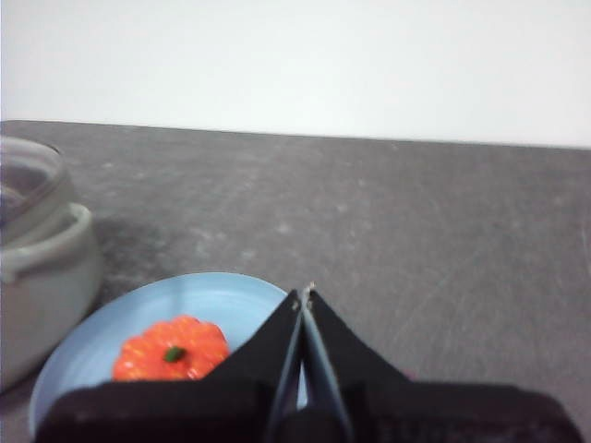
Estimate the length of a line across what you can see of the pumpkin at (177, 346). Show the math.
True size ≈ 6.8 cm
Edges: (121, 348), (228, 346)
Size in the image = √((228 - 121)² + (348 - 346)²) = 107 px
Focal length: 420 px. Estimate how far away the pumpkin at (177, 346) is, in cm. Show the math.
Distance from the camera = focal length · true size / size in the image = 420 · 6.8 / 107 = 26.7 cm
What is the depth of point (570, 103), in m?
0.658
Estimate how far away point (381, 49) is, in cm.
68.9
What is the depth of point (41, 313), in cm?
30.0
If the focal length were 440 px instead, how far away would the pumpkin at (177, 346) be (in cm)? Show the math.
Distance from the camera = focal length · true size / size in the image = 440 · 6.8 / 107 = 28.0 cm
